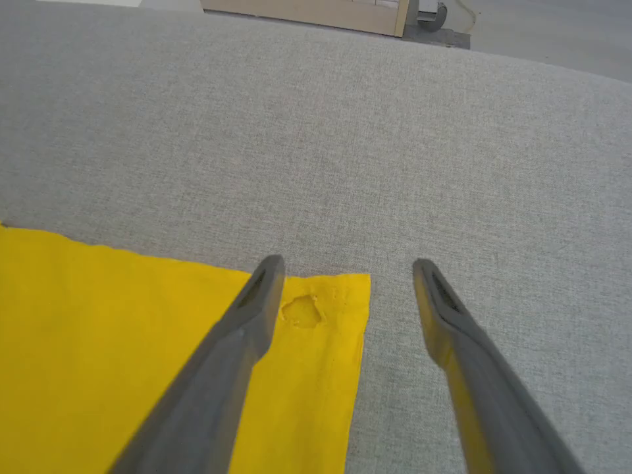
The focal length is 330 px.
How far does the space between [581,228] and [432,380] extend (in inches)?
5.16

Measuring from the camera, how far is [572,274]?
17.2 cm

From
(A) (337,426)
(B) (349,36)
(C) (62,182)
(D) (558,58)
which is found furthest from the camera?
(D) (558,58)

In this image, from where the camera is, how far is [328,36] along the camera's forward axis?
0.25 m

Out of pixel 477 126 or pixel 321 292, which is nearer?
pixel 321 292

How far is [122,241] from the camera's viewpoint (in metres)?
0.19

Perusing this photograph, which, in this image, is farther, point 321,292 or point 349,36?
point 349,36

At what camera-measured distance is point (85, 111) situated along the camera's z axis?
224 millimetres

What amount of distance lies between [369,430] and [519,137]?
20.4cm

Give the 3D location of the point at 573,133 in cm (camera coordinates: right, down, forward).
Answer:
(18.1, -7.2, 21.3)

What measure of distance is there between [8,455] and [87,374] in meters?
0.05

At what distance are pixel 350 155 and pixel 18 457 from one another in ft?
0.75

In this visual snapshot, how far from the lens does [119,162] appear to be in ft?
0.68

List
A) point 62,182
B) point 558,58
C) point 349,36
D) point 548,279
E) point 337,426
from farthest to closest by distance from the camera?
point 558,58 → point 349,36 → point 62,182 → point 548,279 → point 337,426

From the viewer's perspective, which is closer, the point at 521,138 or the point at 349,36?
the point at 521,138

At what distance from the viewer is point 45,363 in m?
0.16

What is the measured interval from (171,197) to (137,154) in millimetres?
42

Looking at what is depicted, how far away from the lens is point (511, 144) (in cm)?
20.9

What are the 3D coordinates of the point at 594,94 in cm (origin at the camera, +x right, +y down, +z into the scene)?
(21.4, -11.0, 23.1)

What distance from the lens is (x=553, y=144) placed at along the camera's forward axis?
20.9 centimetres

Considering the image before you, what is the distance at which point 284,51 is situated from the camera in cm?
24.8

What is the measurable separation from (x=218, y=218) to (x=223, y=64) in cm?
12.9

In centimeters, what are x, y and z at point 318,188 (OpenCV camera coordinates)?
(0.2, -2.9, 19.5)
